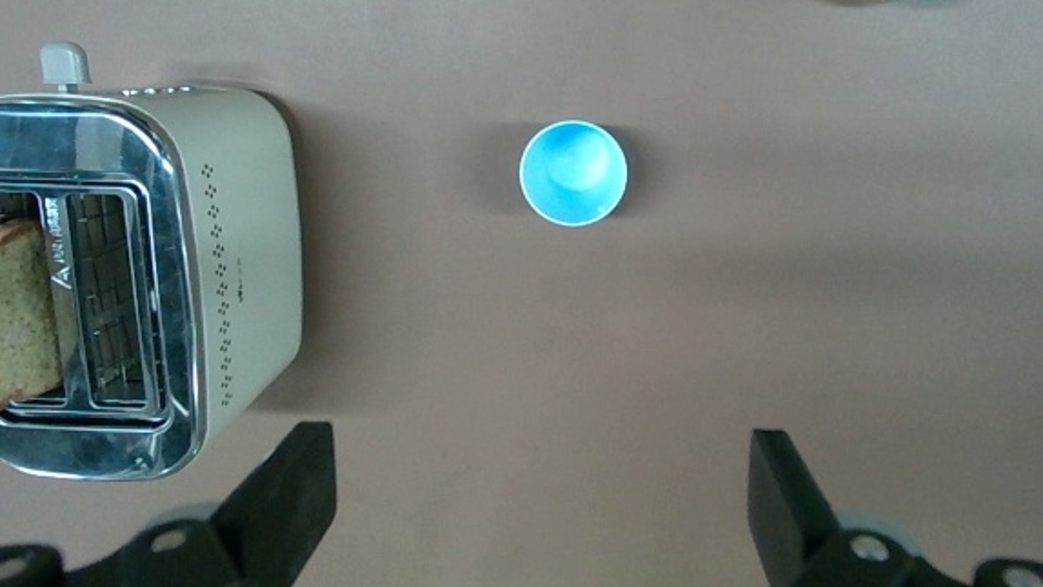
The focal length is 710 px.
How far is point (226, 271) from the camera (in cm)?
47.0
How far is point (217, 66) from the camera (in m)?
0.579
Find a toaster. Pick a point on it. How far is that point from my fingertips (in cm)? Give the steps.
Where the fingertips would meet: at (543, 466), depth ≈ 16.4 cm
Toaster: at (158, 191), depth ≈ 41.6 cm
Forward = object depth - fingertip depth = 41.6 - 16.4 = 25.2 cm
Right of the fingertips ≈ -24.5 cm
Down from the fingertips ≈ -6.7 cm
Total distance = √(forward² + right² + down²) = √(25.2² + (-24.5)² + (-6.7)²) = 35.8 cm
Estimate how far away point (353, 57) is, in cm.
57.6
